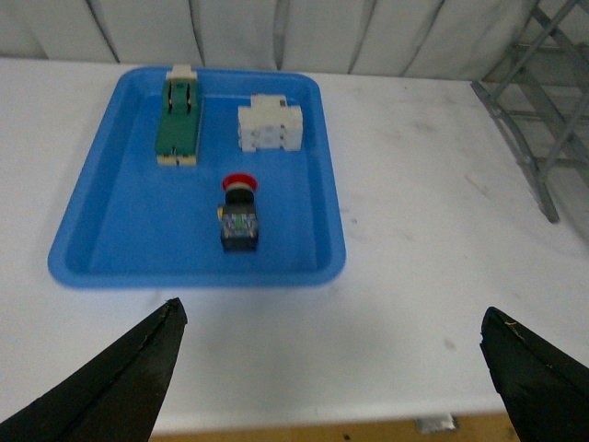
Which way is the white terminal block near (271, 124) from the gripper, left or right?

From what I can see, left.

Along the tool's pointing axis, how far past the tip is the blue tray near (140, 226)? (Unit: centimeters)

That'd be 24.9 centimeters.

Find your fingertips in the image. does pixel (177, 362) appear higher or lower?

Pixel (177, 362) is lower in the image.

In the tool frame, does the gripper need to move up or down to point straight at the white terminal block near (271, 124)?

For pointing at the white terminal block near (271, 124), the required vertical shift in the tool frame is down.

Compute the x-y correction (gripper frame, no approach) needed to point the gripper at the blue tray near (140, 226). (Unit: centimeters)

To line the gripper up with the blue tray near (140, 226) in its own frame, it should move 16.6 centimeters to the left and 11.8 centimeters down.

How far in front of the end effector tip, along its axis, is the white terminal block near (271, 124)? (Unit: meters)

0.353 meters ahead.

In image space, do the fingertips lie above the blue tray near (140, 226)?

No.

